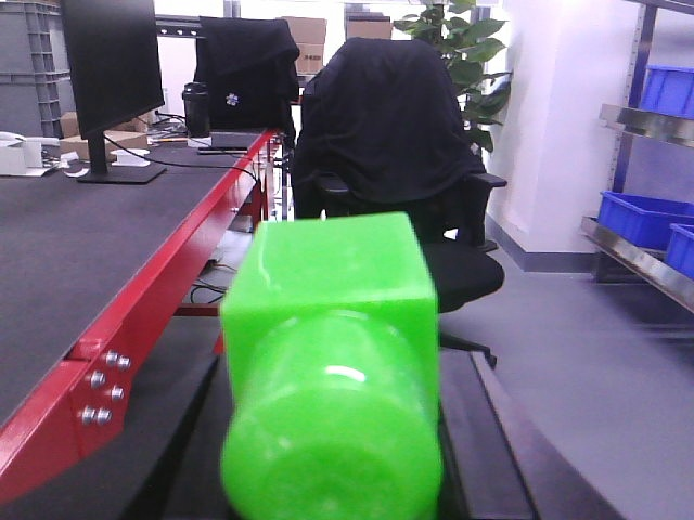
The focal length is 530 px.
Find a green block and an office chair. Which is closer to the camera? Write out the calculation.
Green block: at (331, 412), depth: about 7.5 cm
Office chair: at (390, 142), depth: about 182.7 cm
Compare the depths: 7.5 < 182.7
Answer: green block
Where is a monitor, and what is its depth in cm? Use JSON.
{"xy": [110, 76], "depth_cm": 122.1}
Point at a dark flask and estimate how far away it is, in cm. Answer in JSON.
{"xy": [196, 108], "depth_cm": 173.3}
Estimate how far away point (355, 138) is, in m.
1.79
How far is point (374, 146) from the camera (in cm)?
181.3
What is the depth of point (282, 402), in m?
0.08
